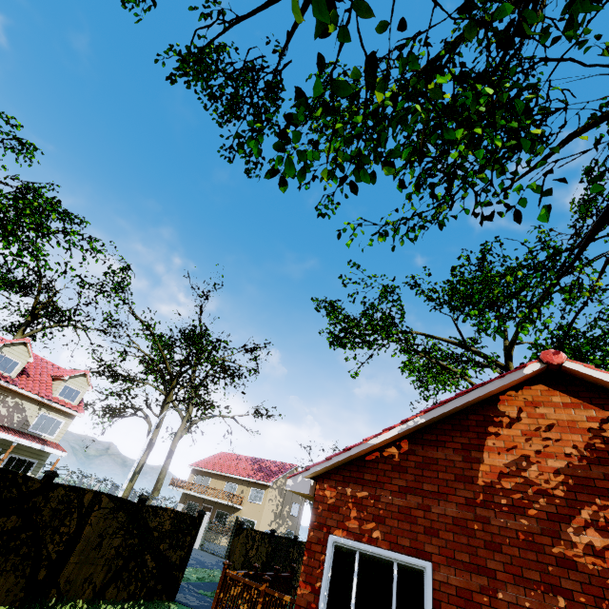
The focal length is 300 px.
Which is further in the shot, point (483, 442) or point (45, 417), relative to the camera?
point (45, 417)

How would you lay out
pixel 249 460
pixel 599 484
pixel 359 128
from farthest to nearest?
pixel 249 460 > pixel 599 484 > pixel 359 128

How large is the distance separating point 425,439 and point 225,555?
25.7m

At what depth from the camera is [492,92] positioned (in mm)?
3982

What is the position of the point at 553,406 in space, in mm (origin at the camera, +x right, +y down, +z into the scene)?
(5060, 2080, 6191)

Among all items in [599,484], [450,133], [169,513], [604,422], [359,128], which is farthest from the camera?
[169,513]

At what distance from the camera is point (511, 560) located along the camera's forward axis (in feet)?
16.8

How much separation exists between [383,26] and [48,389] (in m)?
31.7

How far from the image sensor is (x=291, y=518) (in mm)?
39531

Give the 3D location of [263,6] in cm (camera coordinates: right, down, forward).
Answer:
(-77, -555, 566)

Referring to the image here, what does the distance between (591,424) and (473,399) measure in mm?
1971

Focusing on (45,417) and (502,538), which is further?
(45,417)

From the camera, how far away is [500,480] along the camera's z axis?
583 cm

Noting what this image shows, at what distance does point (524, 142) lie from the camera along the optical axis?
441 cm

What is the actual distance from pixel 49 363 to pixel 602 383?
117ft

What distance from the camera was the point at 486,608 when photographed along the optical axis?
4906 millimetres

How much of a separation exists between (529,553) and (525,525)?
385 millimetres

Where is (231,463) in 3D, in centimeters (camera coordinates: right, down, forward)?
(-1007, 2205, 4212)

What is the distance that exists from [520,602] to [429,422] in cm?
297

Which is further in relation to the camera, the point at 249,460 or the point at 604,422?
the point at 249,460

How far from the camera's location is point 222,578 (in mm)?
6812

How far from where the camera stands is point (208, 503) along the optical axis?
124 feet

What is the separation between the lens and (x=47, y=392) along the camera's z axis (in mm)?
23922
